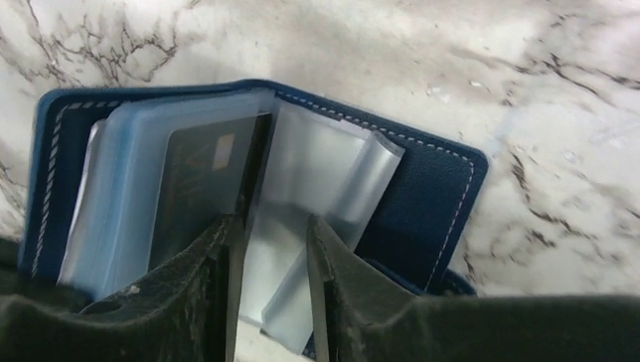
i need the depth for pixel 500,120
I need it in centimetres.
It's 12.5 centimetres away.
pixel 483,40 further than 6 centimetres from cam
yes
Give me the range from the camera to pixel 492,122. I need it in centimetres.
It's 12.6 centimetres away.
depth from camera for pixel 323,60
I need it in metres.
I'd estimate 0.142 metres.
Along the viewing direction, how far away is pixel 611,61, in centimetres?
11.0 centimetres or so.
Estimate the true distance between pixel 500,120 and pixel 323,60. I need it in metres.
Around 0.057 metres.
